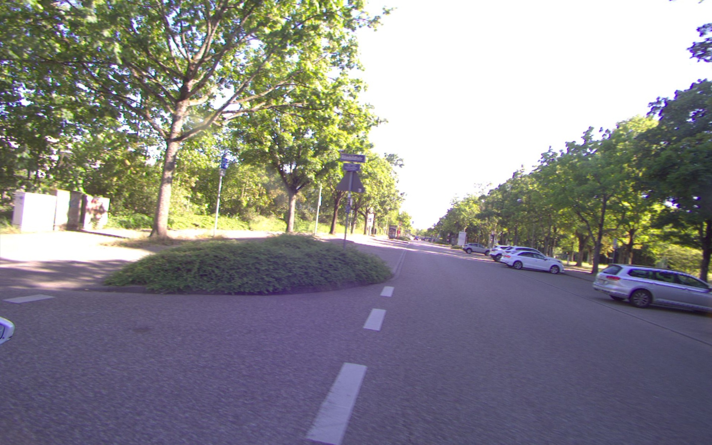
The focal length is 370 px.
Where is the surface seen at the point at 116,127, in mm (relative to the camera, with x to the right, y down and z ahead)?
(-9935, -4180, 15081)

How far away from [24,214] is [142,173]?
537cm

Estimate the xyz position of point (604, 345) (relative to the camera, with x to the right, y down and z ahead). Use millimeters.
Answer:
(4589, 2009, 6794)

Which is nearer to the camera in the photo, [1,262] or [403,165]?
[1,262]

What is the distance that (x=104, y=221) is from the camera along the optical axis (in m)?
11.8

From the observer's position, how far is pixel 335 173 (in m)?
22.9

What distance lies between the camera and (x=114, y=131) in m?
12.7

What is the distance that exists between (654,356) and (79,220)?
573 inches

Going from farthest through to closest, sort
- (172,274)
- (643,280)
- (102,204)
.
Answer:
(643,280)
(102,204)
(172,274)

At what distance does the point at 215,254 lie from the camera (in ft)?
23.2

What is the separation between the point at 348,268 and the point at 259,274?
272cm

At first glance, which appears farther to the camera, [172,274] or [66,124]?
[66,124]

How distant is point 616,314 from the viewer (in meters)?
11.3

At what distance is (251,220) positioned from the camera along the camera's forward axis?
23.4 m

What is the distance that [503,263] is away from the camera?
91.9 ft

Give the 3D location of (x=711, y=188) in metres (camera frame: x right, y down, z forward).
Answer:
(15.34, -1.84, 15.85)

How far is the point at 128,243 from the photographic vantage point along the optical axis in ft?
32.6

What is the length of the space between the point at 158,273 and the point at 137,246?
4.06 m

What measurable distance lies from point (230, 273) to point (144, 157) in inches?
480

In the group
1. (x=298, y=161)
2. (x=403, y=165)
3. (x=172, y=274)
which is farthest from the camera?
(x=403, y=165)

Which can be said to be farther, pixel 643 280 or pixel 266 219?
pixel 266 219

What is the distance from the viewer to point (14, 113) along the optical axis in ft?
39.5

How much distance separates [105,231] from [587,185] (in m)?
30.0
